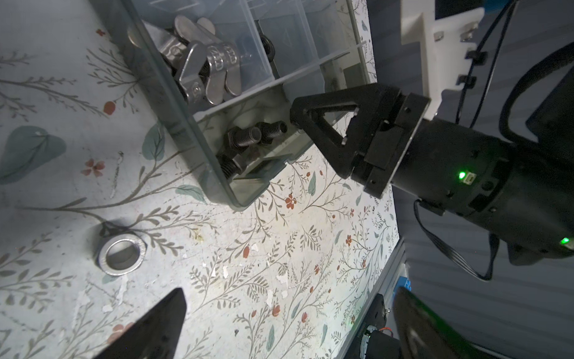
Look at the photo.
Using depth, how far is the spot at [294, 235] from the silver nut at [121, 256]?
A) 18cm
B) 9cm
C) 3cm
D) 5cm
A
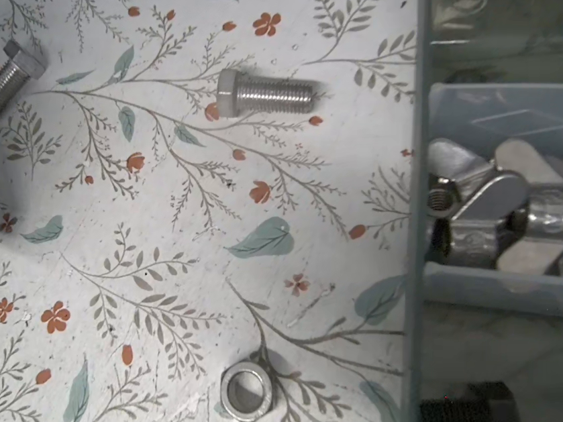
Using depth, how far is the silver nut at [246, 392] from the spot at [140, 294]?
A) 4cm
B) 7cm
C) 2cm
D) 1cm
B
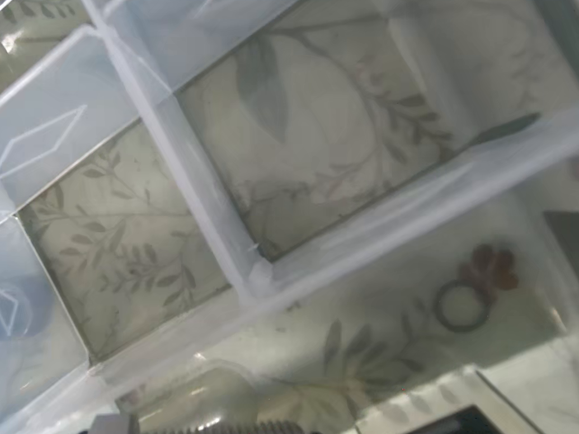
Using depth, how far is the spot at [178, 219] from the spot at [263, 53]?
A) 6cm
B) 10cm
A
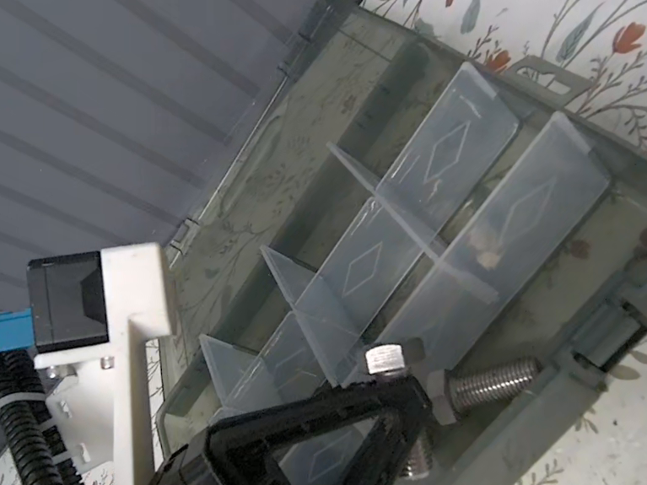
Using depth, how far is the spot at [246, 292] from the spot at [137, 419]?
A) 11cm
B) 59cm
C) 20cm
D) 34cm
C
